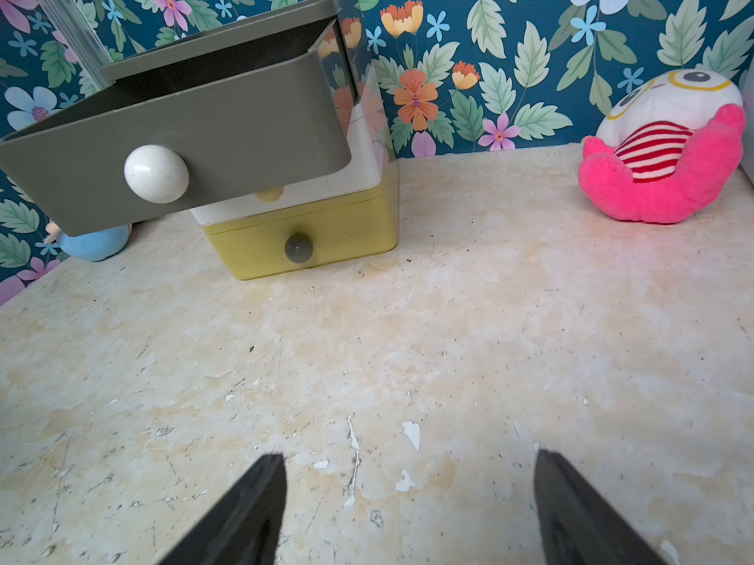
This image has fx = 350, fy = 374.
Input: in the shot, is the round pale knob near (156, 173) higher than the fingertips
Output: Yes
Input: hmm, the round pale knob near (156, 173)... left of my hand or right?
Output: left
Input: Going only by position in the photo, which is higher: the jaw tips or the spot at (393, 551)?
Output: The jaw tips
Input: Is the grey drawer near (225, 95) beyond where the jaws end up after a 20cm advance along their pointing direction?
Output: No
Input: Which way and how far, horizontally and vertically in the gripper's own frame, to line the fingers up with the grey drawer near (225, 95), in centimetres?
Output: left by 9.2 and up by 8.4
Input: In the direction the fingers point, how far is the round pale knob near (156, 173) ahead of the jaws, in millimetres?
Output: 122
